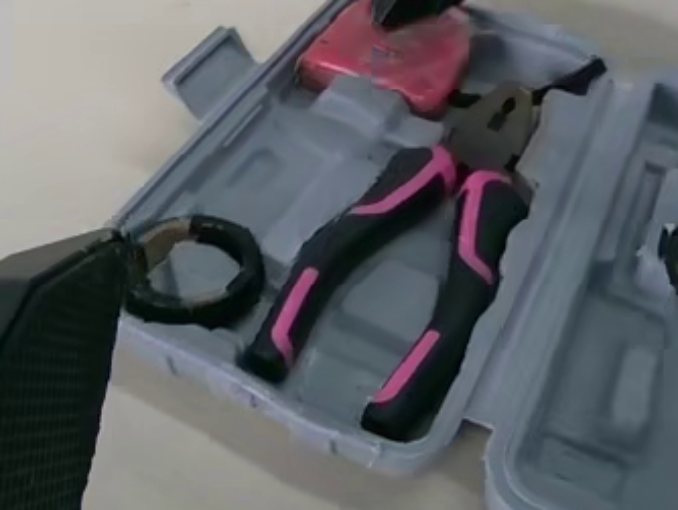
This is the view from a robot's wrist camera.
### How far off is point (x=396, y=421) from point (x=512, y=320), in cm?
~4.9 cm.

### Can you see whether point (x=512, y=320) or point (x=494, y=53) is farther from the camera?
Point (x=494, y=53).

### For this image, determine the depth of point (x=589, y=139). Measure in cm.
~28.8 cm.

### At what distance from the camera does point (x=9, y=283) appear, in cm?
~7.3 cm.

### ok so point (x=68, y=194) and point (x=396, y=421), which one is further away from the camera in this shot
Point (x=68, y=194).

